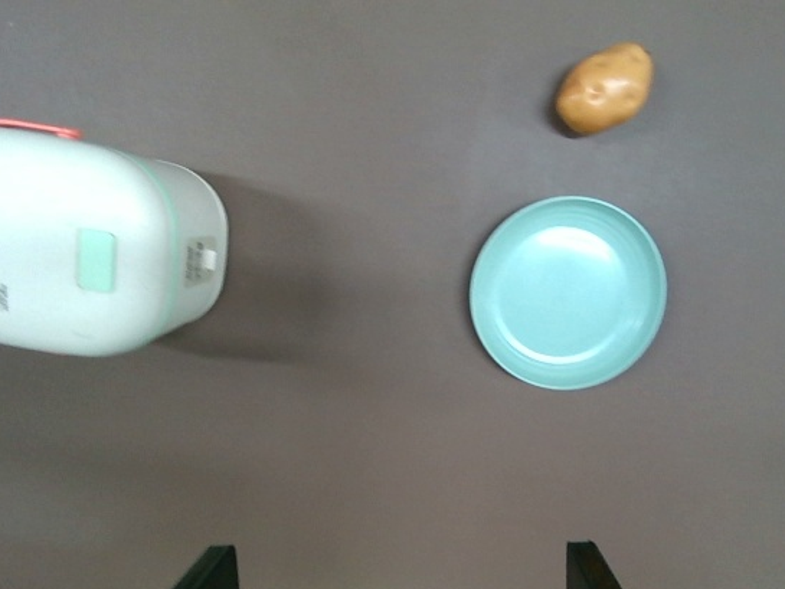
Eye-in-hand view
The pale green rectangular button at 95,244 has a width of 0.026 meters.
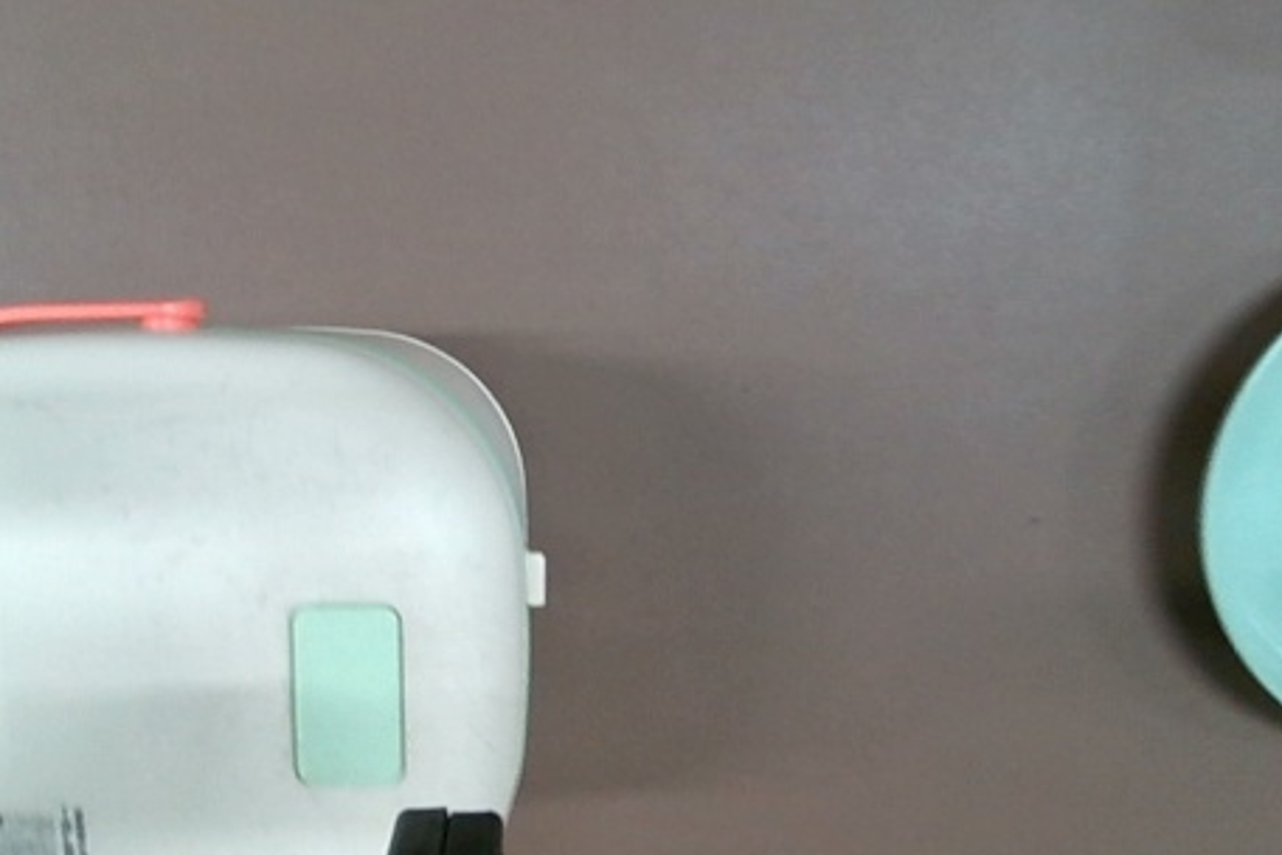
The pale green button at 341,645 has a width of 0.025 meters.
